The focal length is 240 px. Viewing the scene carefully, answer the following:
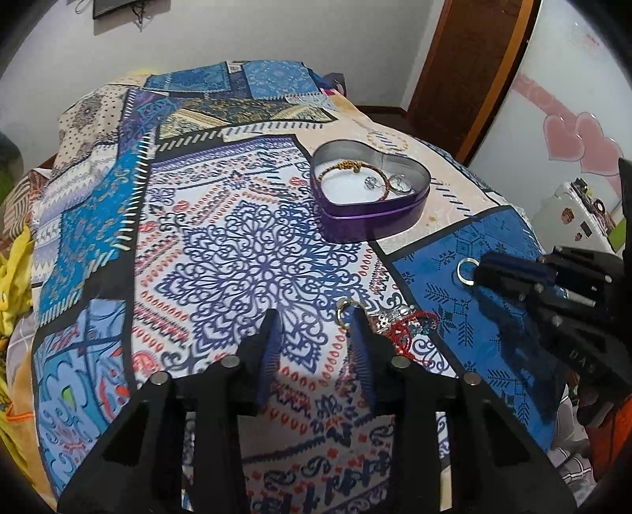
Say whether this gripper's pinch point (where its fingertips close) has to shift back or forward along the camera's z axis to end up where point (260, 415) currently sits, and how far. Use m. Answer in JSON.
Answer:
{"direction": "back", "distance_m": 0.045}

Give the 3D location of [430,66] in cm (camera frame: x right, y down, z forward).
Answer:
(92.2, -153.1, 136.2)

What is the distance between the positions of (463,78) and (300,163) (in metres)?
1.861

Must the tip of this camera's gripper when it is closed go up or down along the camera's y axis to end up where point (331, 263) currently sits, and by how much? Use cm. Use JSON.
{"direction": "up", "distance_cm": 2.9}

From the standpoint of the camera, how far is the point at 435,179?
8.80 inches

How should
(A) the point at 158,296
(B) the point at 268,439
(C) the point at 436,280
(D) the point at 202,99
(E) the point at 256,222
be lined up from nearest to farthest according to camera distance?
1. (B) the point at 268,439
2. (A) the point at 158,296
3. (C) the point at 436,280
4. (E) the point at 256,222
5. (D) the point at 202,99

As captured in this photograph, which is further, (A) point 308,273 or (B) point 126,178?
(B) point 126,178

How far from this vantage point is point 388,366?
0.077m

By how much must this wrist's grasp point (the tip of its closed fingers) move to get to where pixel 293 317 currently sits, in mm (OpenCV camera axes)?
(-13, 1, 8)

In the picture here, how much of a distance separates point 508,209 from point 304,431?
28.8 cm

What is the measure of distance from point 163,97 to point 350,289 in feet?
1.821

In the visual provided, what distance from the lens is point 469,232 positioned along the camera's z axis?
178 millimetres

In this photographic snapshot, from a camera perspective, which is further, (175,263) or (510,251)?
(510,251)

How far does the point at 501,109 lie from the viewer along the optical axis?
71.6 cm

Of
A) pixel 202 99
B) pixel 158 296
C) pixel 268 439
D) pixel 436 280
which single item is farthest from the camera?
pixel 202 99

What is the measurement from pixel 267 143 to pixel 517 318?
0.292 m

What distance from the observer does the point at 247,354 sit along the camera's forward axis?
8.3cm

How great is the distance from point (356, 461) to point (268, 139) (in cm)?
29.2

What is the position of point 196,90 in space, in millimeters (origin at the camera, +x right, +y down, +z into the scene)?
(-325, -442, 485)

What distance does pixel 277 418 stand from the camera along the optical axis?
0.087 meters

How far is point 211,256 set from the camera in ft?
0.519

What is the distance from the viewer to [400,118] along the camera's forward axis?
1.865 meters

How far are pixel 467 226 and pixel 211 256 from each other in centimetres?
20.8

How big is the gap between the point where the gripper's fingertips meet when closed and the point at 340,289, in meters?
0.029

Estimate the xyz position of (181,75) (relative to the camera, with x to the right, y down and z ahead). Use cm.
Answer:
(-40.8, -54.0, 49.6)

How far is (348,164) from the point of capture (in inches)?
7.67
